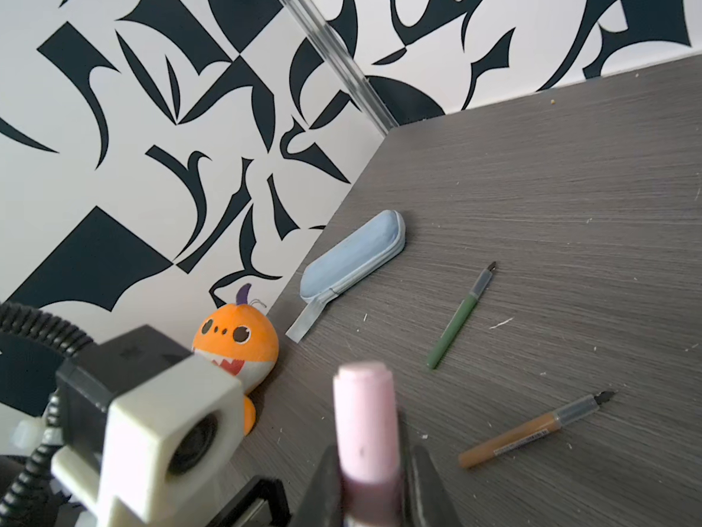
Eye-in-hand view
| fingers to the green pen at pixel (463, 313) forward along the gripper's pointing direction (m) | 0.26 |
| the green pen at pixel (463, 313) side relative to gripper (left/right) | right |
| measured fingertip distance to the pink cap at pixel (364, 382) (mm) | 23 |
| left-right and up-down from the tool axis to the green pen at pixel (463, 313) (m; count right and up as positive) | (0.08, -0.15) |
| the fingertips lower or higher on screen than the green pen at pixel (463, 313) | lower |
